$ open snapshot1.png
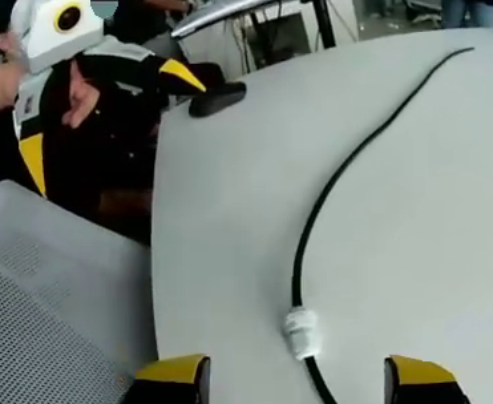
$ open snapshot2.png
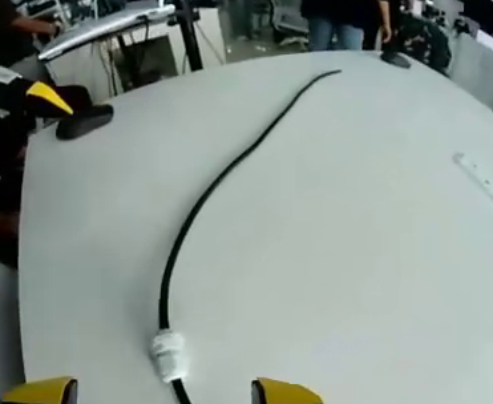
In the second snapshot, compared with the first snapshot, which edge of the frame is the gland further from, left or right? right
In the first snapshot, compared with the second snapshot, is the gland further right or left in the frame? right
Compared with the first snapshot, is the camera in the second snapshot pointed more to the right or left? right
